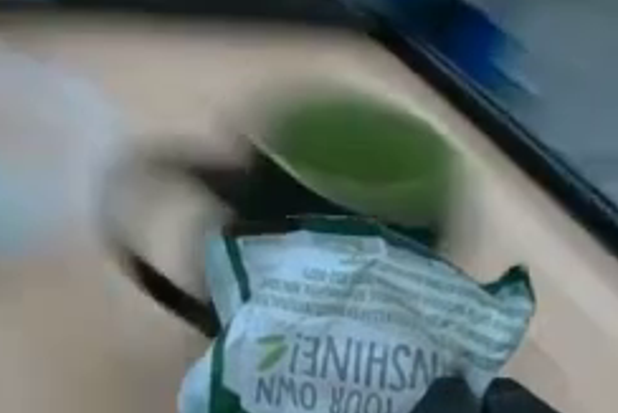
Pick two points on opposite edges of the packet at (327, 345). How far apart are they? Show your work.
Physical span: about 4.0 cm
Edges: (225, 329), (497, 372)
Apparent span = sqrt((497 - 225)^2 + (372 - 329)^2) = 275 px
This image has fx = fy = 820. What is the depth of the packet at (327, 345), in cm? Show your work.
Distance from the camera = focal length * physical span / apparent span = 820 * 4.0 / 275 = 11.9 cm
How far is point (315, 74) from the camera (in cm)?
60.5
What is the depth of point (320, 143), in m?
0.33
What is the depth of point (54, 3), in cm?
54.8
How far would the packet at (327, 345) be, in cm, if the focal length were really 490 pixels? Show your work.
Distance from the camera = focal length * physical span / apparent span = 490 * 4.0 / 275 = 7.1 cm
